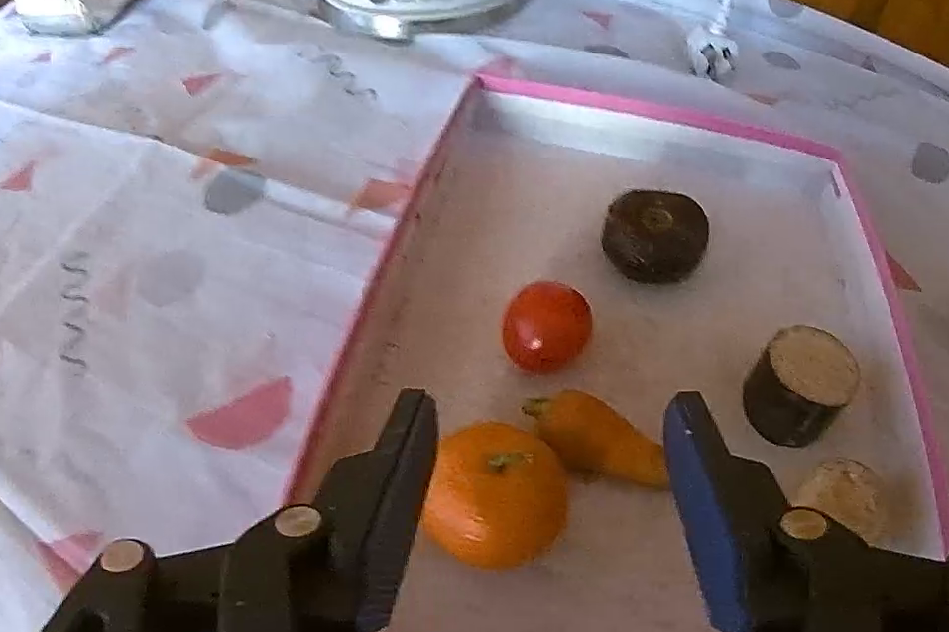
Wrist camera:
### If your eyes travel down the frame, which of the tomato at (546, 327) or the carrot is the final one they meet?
the carrot

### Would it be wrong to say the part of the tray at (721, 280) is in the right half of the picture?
no

